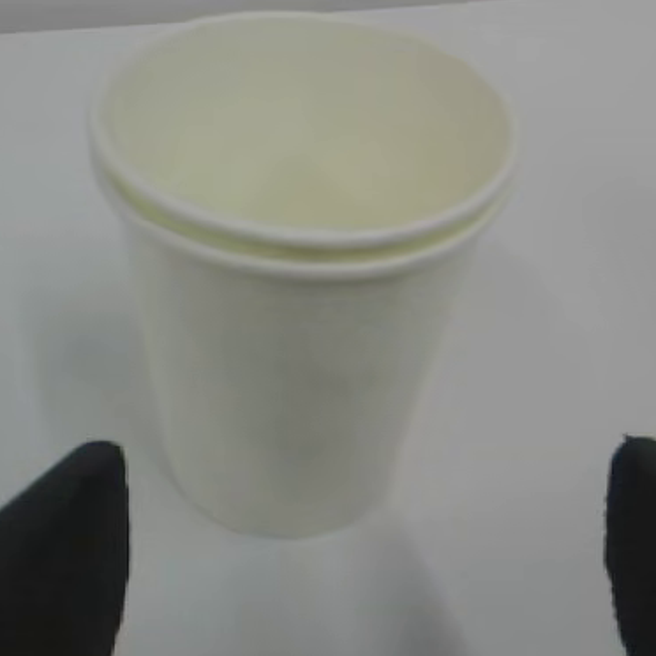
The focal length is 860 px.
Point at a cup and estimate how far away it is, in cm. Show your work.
Pixel: (305, 168)
Endpoints: (171, 469), (351, 21)
Apparent size = sqrt((351 - 171)^2 + (469 - 21)^2) = 483 px
Physical size: about 10.3 cm
Distance from the camera = focal length * physical size / apparent size = 860 * 10.3 / 483 = 18.3 cm
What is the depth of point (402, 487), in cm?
20.1
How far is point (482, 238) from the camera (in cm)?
27.9
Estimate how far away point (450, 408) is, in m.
0.221
